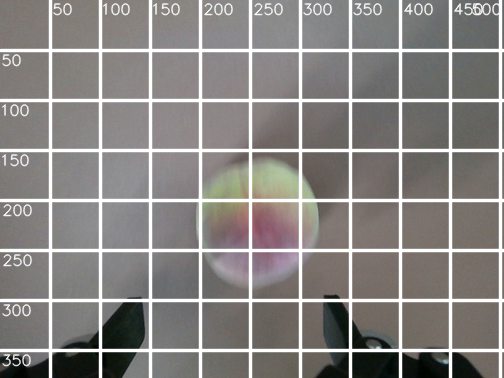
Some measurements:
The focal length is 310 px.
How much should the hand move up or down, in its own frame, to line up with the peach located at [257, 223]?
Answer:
Up by 4.3 centimeters
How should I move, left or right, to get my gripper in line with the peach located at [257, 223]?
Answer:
Right
